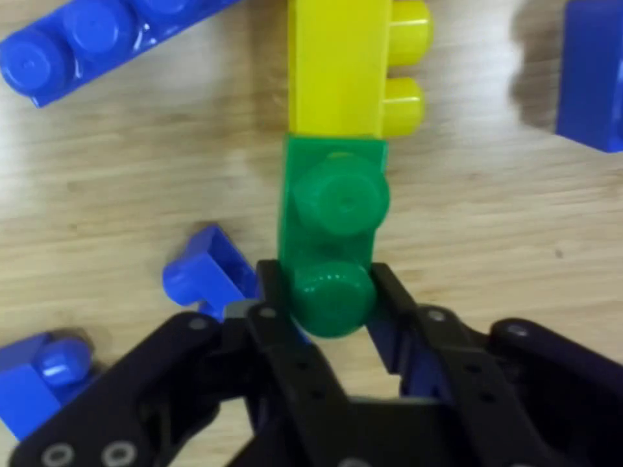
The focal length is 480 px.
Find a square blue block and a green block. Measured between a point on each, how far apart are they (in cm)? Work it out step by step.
Square blue block: at (608, 107), depth ≈ 20.5 cm
Green block: at (337, 193), depth ≈ 14.5 cm
Offset in the image plane ≈ 13.5 cm
Depth offset = 20.5 - 14.5 = 6.0 cm
Distance = √(offset in the image plane² + depth offset²) = √(13.5² + 6.0²) = 14.8 cm
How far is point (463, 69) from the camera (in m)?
0.229
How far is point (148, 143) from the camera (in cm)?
24.3
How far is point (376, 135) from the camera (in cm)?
16.0
